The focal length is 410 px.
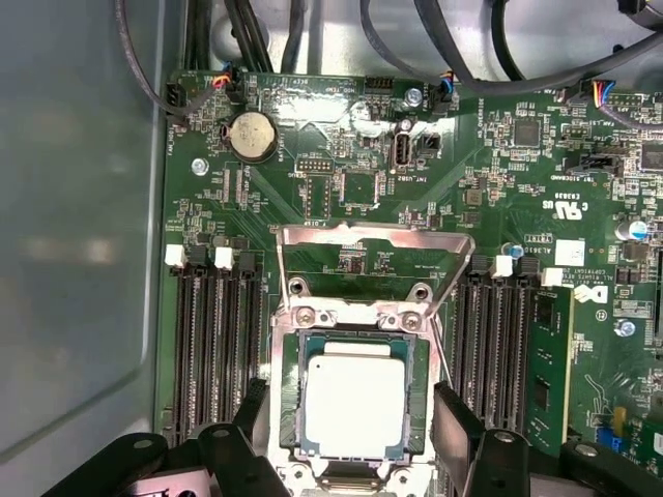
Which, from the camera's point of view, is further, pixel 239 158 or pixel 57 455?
pixel 239 158

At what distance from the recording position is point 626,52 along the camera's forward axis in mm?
170

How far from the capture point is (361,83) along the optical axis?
7.31 inches

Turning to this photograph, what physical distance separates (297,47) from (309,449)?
7.48 inches

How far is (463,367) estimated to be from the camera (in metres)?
0.184

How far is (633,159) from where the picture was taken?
0.184 metres

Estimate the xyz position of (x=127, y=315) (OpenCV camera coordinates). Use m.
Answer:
(-0.081, 0.024, 0.164)

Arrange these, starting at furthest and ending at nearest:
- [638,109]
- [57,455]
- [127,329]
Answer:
1. [638,109]
2. [127,329]
3. [57,455]

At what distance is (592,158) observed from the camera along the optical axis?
174 millimetres

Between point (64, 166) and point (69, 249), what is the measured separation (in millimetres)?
25

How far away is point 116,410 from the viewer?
0.517ft

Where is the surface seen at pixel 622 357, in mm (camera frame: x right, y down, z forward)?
(134, 46, 185)

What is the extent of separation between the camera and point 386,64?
0.649 feet

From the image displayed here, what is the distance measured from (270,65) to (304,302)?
0.116 metres

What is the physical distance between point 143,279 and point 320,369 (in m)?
0.086

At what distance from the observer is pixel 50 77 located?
113 millimetres

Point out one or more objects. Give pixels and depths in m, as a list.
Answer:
- cpu (355, 404): 0.178 m
- green motherboard (342, 187): 0.186 m

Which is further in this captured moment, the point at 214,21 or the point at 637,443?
the point at 214,21
